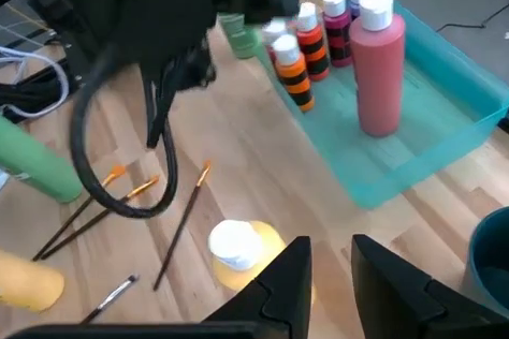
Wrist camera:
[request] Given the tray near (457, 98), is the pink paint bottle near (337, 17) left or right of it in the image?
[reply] left
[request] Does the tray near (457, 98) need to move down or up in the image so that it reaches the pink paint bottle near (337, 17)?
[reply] up
